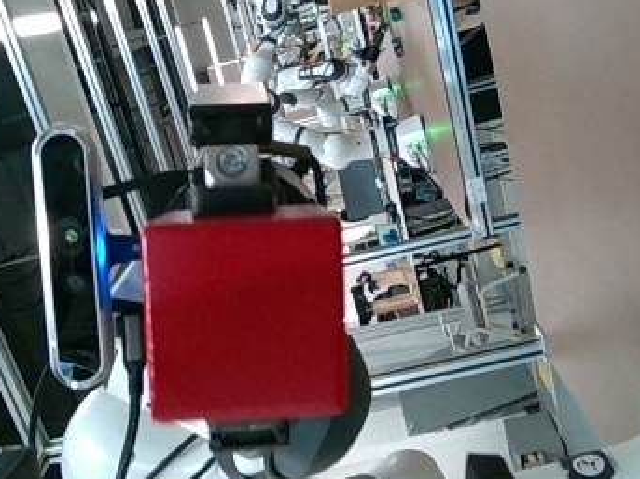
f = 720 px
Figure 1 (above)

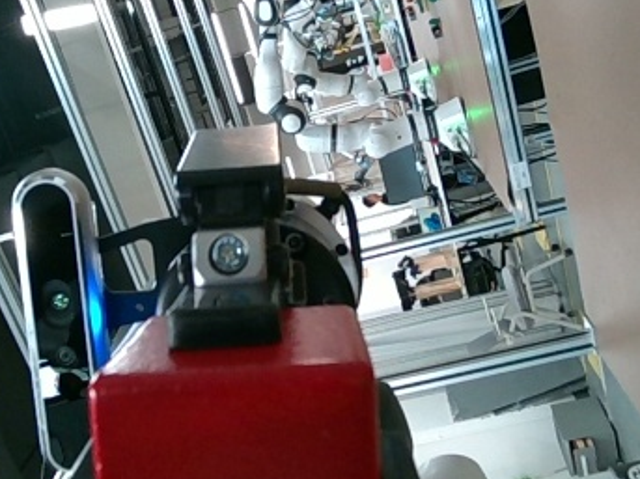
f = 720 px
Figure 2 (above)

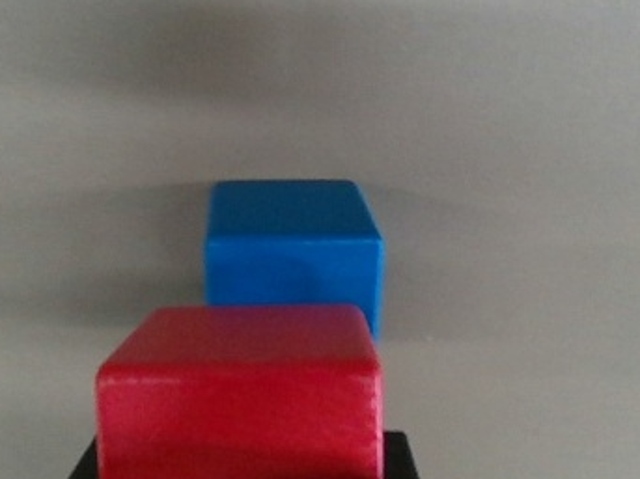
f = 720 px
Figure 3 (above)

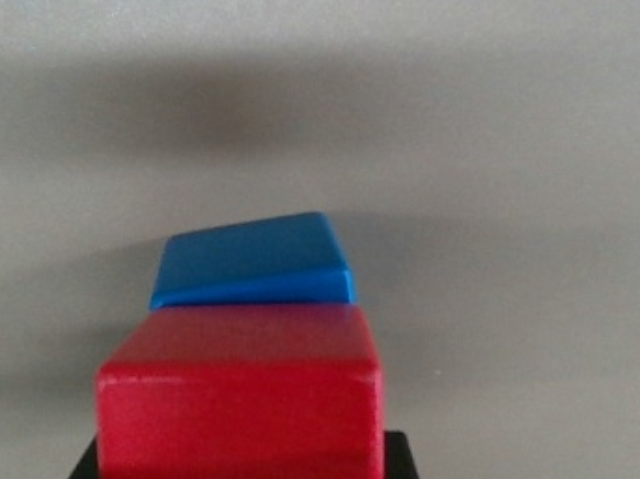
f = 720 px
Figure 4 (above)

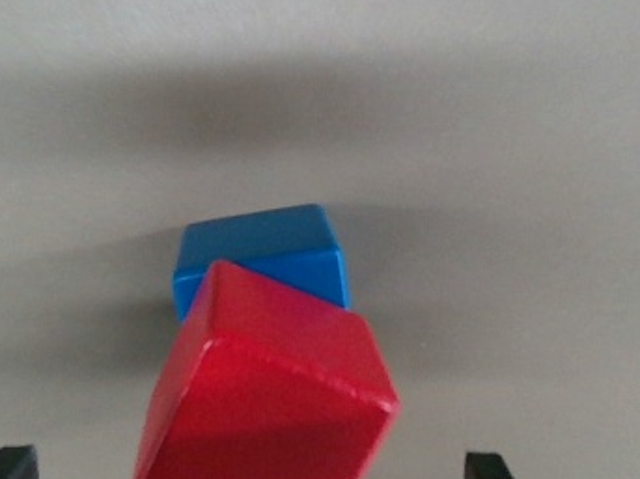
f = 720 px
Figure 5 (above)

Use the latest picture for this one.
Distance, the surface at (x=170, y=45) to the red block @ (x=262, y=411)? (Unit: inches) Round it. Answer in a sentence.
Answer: The distance is about 5 inches.
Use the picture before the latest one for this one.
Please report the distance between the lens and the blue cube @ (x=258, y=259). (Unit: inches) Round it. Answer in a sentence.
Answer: The camera is 7 inches from the blue cube @ (x=258, y=259).
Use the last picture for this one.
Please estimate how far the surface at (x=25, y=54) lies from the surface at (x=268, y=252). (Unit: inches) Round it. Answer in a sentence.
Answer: That's roughly 4 inches.
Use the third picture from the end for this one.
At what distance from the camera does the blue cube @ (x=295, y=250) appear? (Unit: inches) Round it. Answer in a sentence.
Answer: The blue cube @ (x=295, y=250) sits about 8 inches away.
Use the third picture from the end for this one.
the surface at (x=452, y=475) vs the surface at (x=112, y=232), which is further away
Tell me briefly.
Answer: Farther: the surface at (x=452, y=475)
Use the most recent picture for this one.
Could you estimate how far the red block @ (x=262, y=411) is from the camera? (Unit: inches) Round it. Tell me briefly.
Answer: Somewhere near 7 inches.
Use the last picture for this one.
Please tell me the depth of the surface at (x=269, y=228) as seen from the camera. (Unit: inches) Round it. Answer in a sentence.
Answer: The depth is 9 inches.
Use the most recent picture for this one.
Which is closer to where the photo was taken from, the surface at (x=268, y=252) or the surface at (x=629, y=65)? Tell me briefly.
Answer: the surface at (x=268, y=252)
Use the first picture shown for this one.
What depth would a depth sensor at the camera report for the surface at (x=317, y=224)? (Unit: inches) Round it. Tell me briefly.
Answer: Estimated at 9 inches.
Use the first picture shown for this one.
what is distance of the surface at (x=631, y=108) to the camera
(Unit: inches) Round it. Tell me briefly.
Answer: Around 31 inches.
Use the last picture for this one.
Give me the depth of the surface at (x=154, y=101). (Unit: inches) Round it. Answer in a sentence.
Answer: The camera is 9 inches from the surface at (x=154, y=101).
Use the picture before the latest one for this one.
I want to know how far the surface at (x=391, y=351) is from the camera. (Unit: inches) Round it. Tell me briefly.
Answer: Roughly 9 inches from the viewpoint.
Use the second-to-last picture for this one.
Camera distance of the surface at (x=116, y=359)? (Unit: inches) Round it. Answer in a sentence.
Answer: I'd estimate 5 inches.
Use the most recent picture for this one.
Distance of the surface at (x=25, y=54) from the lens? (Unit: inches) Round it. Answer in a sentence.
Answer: I'd estimate 9 inches.
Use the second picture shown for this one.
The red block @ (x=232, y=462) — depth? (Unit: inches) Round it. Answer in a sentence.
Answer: Its depth is about 5 inches.
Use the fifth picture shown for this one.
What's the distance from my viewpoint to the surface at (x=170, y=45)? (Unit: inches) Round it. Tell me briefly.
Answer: About 9 inches from the camera.
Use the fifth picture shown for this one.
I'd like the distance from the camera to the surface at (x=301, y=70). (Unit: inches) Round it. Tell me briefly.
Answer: Roughly 9 inches.
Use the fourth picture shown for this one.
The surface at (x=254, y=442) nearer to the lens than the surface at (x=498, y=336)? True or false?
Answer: true
